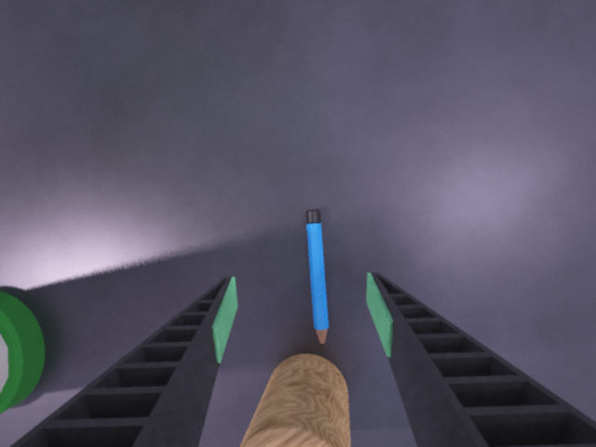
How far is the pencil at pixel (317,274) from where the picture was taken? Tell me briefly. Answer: 0.212 m from the camera.
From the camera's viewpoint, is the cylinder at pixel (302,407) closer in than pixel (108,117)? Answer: yes
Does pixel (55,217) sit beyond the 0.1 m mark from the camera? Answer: yes
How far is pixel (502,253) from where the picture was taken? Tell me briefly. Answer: 0.207 m or so.
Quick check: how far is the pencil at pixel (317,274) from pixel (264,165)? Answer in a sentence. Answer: It's about 0.081 m.
